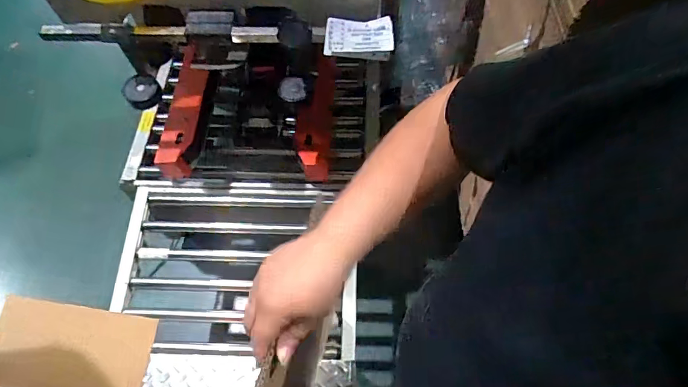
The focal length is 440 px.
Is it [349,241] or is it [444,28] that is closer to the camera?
[349,241]

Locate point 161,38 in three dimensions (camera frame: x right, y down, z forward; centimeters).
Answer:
(-36.4, -30.9, 88.5)

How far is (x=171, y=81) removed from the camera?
135.3 centimetres

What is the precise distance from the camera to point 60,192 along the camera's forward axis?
219.3cm

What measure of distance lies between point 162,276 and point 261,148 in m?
0.424

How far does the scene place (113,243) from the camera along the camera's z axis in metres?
2.489

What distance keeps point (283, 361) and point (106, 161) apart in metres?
2.126

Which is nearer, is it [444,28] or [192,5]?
[192,5]

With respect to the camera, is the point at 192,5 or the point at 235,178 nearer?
the point at 192,5

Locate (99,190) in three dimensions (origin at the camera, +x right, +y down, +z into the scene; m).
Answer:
(-1.270, -0.014, 2.310)

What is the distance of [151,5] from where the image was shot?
874 mm

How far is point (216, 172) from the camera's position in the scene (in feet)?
3.946

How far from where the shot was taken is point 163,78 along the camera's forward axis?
103.2 centimetres

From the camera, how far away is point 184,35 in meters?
0.868

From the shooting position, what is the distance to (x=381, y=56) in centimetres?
86.2

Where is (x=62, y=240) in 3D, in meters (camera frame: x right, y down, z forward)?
(-1.475, 0.248, 2.327)

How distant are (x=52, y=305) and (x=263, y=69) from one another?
31.04 inches

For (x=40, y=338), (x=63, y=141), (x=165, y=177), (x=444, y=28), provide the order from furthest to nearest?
1. (x=63, y=141)
2. (x=444, y=28)
3. (x=165, y=177)
4. (x=40, y=338)

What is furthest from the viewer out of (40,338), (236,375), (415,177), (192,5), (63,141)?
(63,141)

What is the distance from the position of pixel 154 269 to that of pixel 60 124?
136.5 centimetres

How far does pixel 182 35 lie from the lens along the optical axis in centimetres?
87.0

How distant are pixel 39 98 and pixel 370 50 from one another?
1.827 metres

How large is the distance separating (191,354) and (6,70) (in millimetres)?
1685
